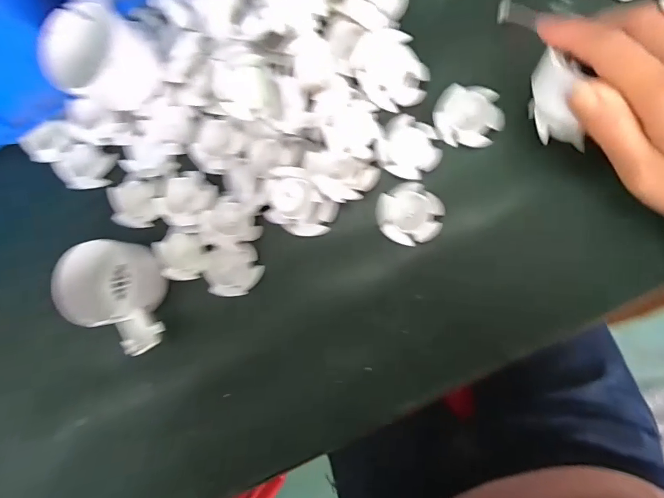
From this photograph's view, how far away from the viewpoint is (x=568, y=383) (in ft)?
1.523

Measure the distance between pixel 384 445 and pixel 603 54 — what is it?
464mm

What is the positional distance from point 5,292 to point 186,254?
0.644ft

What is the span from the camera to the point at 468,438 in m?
0.517

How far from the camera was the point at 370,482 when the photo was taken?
1.727 feet

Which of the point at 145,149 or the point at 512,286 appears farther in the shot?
the point at 145,149

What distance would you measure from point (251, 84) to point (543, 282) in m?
0.240

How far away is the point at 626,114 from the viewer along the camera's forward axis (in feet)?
0.718

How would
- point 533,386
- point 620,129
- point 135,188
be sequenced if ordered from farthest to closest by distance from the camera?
point 533,386
point 135,188
point 620,129

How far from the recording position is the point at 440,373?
0.304m

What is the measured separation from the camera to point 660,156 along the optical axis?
0.217 metres

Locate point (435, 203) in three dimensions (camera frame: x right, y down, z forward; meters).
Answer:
(0.071, -0.031, 0.301)

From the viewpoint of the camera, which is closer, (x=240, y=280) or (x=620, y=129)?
(x=620, y=129)

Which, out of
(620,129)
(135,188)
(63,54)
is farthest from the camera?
(135,188)

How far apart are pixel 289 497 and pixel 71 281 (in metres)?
0.896

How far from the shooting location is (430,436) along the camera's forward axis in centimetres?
52.8

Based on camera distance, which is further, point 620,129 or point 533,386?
point 533,386

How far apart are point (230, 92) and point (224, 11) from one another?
58mm

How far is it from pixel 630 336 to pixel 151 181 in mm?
1050

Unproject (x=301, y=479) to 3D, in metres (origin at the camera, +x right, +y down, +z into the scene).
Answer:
(-0.070, 0.539, 1.030)

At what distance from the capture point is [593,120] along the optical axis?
22.7 cm

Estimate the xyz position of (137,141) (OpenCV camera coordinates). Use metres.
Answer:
(-0.152, -0.084, 0.344)

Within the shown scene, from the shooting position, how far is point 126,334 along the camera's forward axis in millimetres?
320
